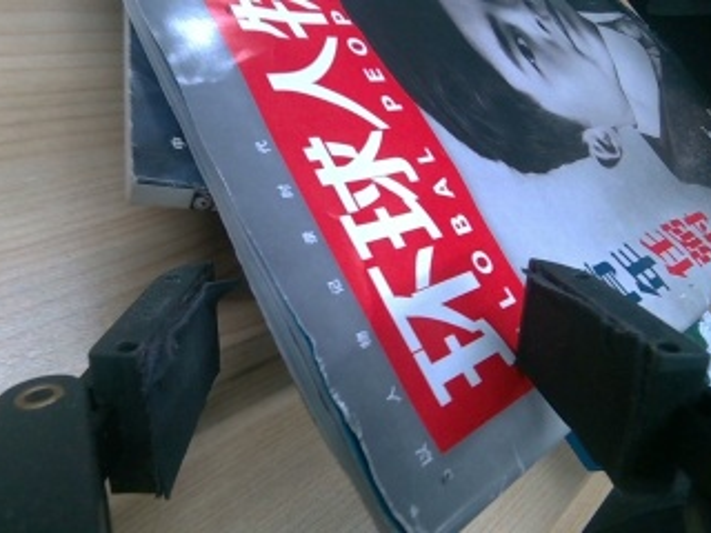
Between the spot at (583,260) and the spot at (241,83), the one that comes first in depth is the spot at (241,83).
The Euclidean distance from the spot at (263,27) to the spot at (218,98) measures 0.030 meters.
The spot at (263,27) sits 0.118 meters from the camera.
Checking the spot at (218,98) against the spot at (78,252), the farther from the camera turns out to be the spot at (78,252).
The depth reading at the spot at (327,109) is 0.117 meters.
